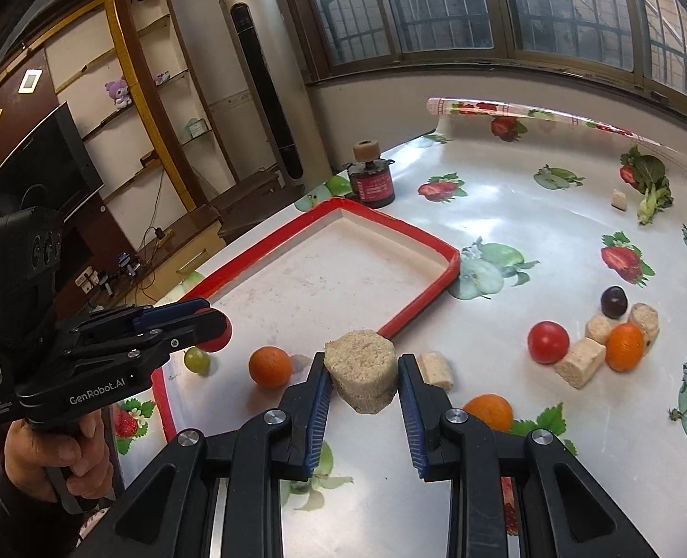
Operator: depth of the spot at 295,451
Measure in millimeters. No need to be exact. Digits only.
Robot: 68
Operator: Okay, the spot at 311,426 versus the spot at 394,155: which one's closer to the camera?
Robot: spot at 311,426
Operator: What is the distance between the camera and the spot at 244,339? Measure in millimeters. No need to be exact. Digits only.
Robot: 277
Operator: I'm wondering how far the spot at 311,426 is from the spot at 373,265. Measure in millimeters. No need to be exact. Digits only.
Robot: 238
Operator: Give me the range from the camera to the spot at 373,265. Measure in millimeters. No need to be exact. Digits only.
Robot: 304
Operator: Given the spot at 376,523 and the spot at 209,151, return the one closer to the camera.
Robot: spot at 376,523
